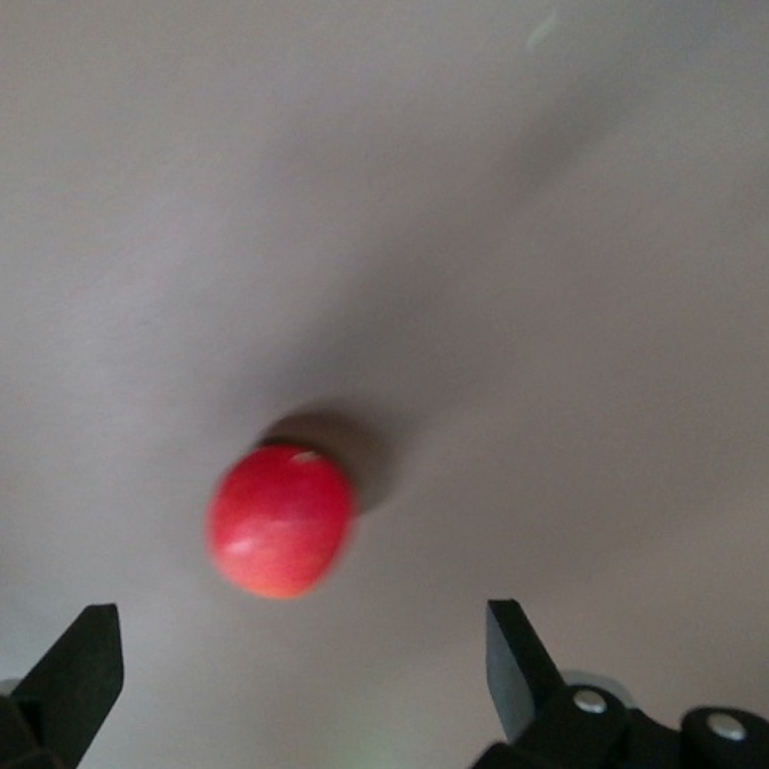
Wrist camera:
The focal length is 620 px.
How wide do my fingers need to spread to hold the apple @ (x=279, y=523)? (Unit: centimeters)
6.9
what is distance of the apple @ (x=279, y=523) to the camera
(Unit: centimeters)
29.1
